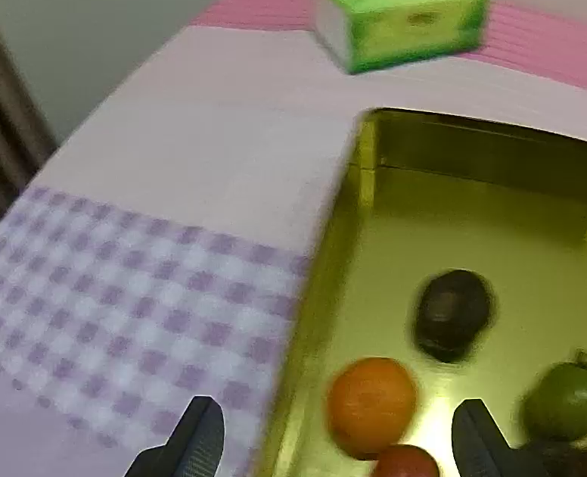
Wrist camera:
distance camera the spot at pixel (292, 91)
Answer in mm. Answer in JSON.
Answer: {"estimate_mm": 359}
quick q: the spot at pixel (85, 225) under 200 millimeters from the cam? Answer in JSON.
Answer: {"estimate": false}
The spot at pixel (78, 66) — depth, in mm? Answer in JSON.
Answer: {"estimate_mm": 811}
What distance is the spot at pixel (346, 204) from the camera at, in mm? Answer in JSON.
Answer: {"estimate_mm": 241}
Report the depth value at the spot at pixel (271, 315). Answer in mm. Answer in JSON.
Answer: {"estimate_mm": 238}
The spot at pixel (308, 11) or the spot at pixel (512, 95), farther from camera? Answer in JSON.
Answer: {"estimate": "spot at pixel (308, 11)"}
